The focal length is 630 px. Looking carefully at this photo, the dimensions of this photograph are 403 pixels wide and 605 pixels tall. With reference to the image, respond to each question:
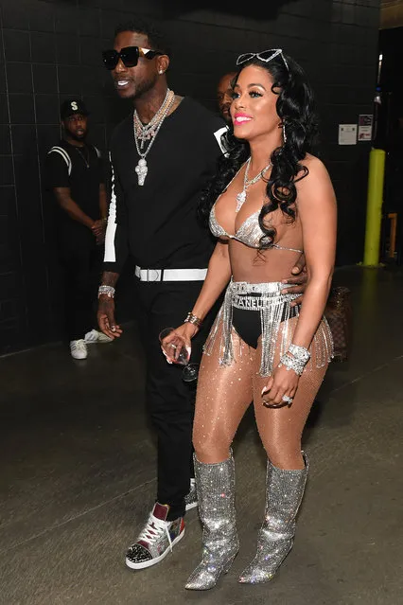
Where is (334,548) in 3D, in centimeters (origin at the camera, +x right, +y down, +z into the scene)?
(55, 103, 264)

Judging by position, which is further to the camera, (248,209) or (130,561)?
(130,561)

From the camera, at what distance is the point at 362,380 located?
4.52m

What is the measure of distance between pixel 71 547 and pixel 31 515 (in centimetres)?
35

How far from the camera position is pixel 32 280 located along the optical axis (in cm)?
530

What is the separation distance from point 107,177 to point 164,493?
3528 millimetres

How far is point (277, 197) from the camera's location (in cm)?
196

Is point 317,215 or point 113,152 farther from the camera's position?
point 113,152

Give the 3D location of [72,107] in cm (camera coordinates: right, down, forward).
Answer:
(-99, -149, 487)

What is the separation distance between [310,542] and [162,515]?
0.64m

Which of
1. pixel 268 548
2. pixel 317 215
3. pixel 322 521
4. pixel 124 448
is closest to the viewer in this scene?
pixel 317 215

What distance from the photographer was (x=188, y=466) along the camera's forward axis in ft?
8.55

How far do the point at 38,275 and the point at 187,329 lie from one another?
128 inches

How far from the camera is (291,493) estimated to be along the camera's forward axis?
222 centimetres

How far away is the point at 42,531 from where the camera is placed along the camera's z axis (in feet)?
9.19

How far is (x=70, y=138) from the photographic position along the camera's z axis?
4.99 metres

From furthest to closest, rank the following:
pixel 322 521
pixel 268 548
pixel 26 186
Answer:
pixel 26 186 → pixel 322 521 → pixel 268 548

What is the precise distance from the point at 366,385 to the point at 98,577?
2.53 meters

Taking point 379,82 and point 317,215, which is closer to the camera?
point 317,215

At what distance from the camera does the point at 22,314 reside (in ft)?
17.4

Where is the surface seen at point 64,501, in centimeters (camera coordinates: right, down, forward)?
(-66, 95, 305)

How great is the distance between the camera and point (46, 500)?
3.06m

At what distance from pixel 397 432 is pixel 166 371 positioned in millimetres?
1832
